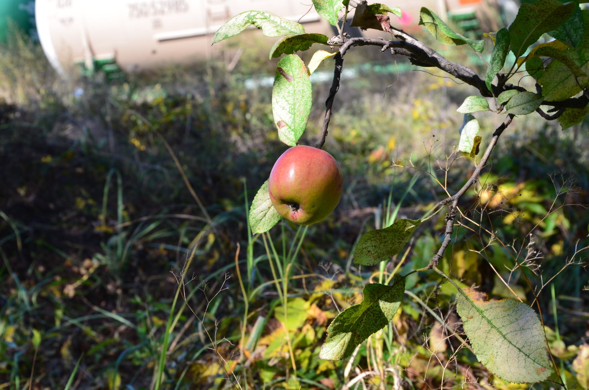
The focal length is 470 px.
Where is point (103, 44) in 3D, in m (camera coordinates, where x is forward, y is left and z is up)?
(6.88, 2.79, 2.19)

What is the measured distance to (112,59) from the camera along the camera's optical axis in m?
7.00

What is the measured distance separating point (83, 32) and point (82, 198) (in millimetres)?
5138

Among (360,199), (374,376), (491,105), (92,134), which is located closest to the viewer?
(374,376)

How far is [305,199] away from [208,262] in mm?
1619

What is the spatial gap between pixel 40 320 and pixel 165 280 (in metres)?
0.53

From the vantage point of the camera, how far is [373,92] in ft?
17.8

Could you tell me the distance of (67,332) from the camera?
2008 mm

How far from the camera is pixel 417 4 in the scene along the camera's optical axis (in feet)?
20.9

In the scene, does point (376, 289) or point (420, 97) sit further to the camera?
point (420, 97)

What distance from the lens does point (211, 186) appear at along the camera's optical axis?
2.55 meters

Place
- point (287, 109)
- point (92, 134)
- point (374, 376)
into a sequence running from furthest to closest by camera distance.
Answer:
point (92, 134) → point (374, 376) → point (287, 109)

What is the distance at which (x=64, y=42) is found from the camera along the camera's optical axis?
653 cm

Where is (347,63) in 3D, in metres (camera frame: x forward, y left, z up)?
(6.24, -0.70, 1.75)

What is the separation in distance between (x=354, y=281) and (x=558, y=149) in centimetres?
166

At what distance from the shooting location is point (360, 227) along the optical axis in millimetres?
2270

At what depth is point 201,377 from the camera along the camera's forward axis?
1.40 metres

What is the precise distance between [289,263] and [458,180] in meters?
1.42

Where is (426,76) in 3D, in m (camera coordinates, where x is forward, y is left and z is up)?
(4.88, -1.37, 1.22)

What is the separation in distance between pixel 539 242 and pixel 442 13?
5.09 metres

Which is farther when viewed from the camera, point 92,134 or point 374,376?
point 92,134

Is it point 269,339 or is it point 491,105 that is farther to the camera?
point 491,105

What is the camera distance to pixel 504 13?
5941mm
